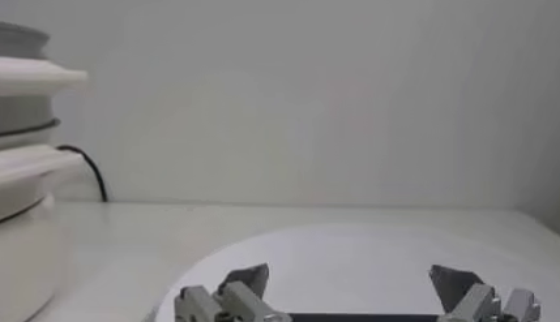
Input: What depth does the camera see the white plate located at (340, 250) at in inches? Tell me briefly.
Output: Maybe 17.1 inches.
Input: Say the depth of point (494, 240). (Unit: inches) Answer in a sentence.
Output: Its depth is about 19.8 inches.
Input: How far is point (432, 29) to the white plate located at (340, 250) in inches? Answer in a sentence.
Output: My estimate is 13.7 inches.
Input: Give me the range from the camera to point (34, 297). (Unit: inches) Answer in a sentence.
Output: It's 13.7 inches away.
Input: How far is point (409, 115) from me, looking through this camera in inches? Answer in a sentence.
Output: The camera is 24.0 inches from point (409, 115).
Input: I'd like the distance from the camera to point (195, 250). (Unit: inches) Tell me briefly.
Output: Looks like 19.3 inches.
